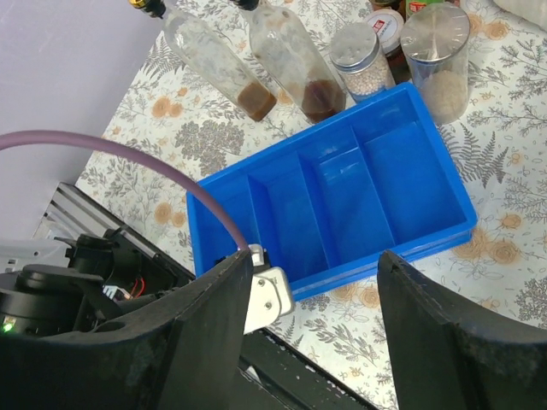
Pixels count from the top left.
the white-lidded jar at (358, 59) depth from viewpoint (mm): 403
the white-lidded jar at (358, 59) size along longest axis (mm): 83
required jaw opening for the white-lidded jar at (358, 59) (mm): 53
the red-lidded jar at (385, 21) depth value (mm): 467
